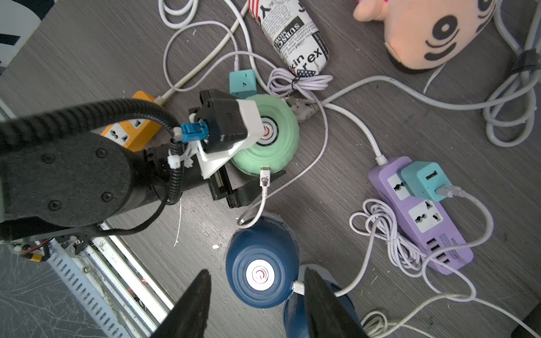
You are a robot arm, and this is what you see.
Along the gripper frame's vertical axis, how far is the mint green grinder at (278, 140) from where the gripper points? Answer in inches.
Up: 1.0 inches

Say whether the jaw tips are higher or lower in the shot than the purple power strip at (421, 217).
Lower

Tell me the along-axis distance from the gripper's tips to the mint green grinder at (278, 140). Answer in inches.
Roughly 5.0 inches

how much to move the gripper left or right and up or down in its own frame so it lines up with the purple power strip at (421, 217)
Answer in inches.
Right: 8.7 inches, then down: 3.2 inches

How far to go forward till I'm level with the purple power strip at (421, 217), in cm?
Roughly 14.5 centimetres

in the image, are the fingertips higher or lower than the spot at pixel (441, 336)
Higher

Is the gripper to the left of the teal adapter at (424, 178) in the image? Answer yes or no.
Yes

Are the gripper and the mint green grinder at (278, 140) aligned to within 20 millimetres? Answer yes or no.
No

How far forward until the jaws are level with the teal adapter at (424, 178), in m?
Roughly 0.131 metres

